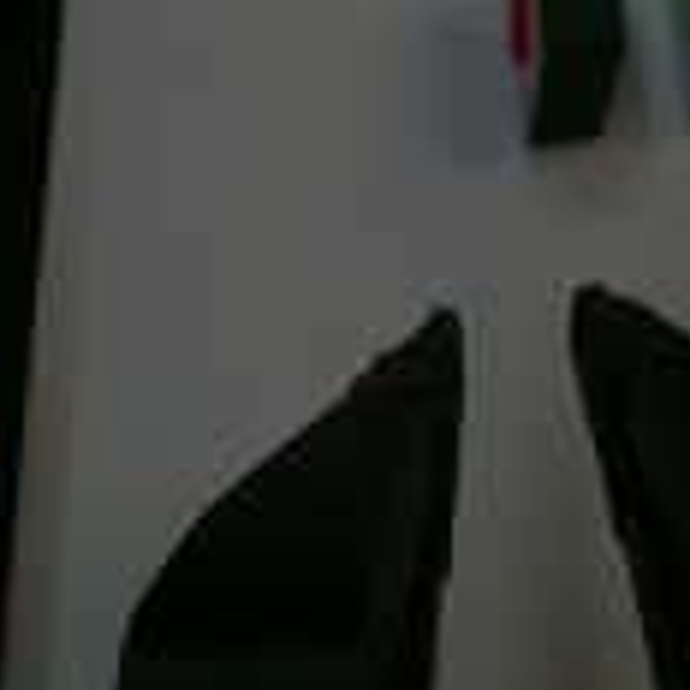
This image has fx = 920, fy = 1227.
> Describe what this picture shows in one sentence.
A dim view shows two dark gripper fingers over a plain whitish surface, with a dark green block-like object and a bit of red beside it near the top right.
> Estimate depth: pixel <550, 371>. [m] Reply in plain English.
Maybe 0.215 meters.
> What is the distance between the camera and pixel <490, 621>, in m? Reply in plain English.
Approximately 0.204 meters.
> Looking at this photo, what's the depth of pixel <175, 234>, in m? Reply in plain English.
0.235 meters or so.
> Estimate the camera's range to the white board near <395, 139>. [m] Reply in plain English.
The camera is 0.233 meters from the white board near <395, 139>.
